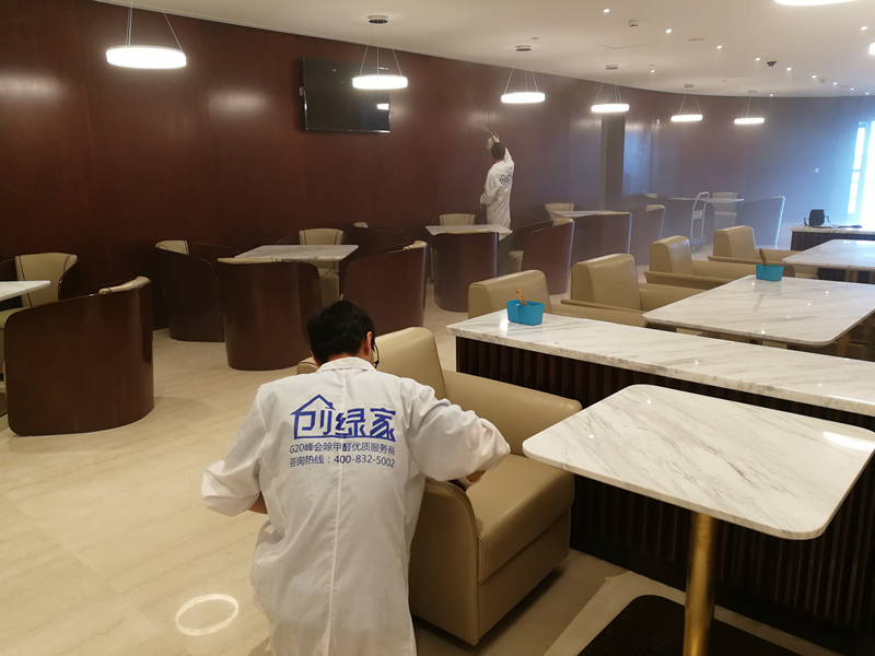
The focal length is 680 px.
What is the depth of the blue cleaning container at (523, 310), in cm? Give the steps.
Edges: (506, 309), (543, 314)
Physical size ≈ 16.2 cm
Apparent size = √((543 − 506)² + (314 − 309)²) = 37 px
Depth = focal length × physical size / apparent size = 680 × 16.2 / 37 = 297.7 cm
